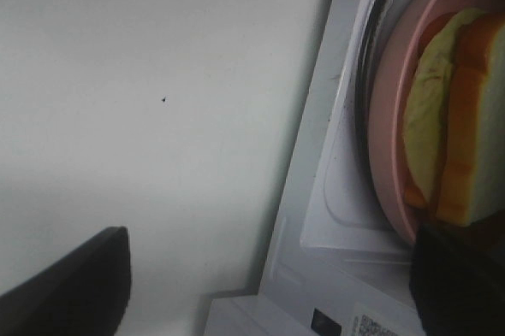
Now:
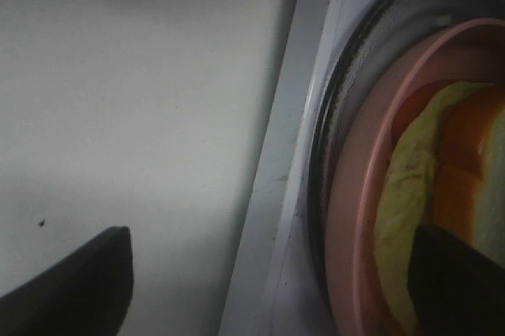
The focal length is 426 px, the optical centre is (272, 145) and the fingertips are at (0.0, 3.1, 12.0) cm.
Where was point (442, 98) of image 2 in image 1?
[458, 19]
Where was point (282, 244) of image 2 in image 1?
[334, 125]
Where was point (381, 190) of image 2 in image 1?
[410, 87]
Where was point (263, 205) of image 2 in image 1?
[318, 100]
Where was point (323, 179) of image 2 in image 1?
[366, 79]
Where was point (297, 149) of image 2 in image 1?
[348, 54]
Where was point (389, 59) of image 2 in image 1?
out of view
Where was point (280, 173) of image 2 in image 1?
[333, 74]
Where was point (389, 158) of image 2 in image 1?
[417, 63]
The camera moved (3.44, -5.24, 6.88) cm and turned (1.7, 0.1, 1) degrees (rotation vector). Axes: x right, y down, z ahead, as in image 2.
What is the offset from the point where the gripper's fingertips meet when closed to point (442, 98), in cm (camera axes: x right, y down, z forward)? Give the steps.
Same point in image 1: (458, 19)
Lens distortion: small
Without the rotation = (458, 19) rotated by (-1.7, -0.1, -1) degrees = (453, 30)
Disparity in y = 30 - 98 = -68 px
Pixels from centre = 30 - 145 = -115 px
Depth = (focal length * move down - pixels from centre * move ahead) / disparity = (426 * (-5.24) - (-115) * 6.88) / (-68) = (-2232.24 - (-791.2)) / (-68) = -1441.04 / (-68) = 21.2 cm
Right of the camera = (x - centre x) * depth / focal length = (442 - 272) * 21.2 / 426 = 8.5 cm
Down from the camera = (y - centre y) * depth / focal length = (98 - 145) * 21.2 / 426 = -2.3 cm
Offset = (right, down, depth) - fingertips = (8.5, -2.3, 21.2) - (0.0, 3.1, 12.0) = (8.5, -5.4, 9.2) cm
Between the fingers? no
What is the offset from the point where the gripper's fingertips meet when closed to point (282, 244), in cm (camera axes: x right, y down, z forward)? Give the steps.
Same point in image 1: (334, 125)
Lens distortion: small
Without the rotation = (334, 125) rotated by (-1.7, -0.1, -1) degrees = (333, 137)
Disparity in y = 137 - 244 = -107 px
Pixels from centre = 137 - 145 = -8 px
Depth = (focal length * move down - pixels from centre * move ahead) / disparity = (426 * (-5.24) - (-8) * 6.88) / (-107) = (-2232.24 - (-55.04)) / (-107) = -2177.2 / (-107) = 20.3 cm
Right of the camera = (x - centre x) * depth / focal length = (282 - 272) * 20.3 / 426 = 0.5 cm
Down from the camera = (y - centre y) * depth / focal length = (244 - 145) * 20.3 / 426 = 4.7 cm
Offset = (right, down, depth) - fingertips = (0.5, 4.7, 20.3) - (0.0, 3.1, 12.0) = (0.5, 1.6, 8.3) cm
Between the fingers? no
